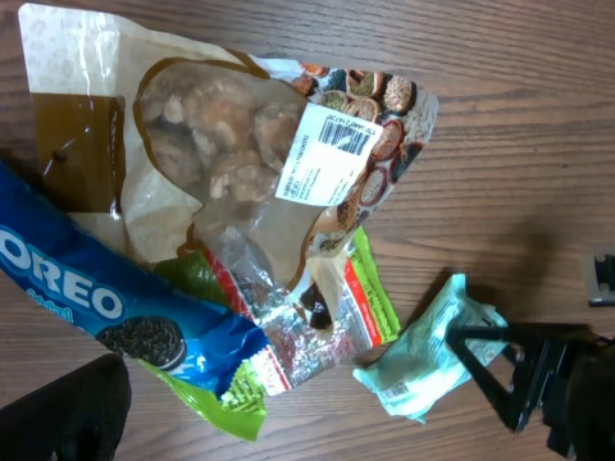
What is the Euclidean distance from the gripper fingertips to the blue Oreo biscuit pack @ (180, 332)? 15.7 centimetres
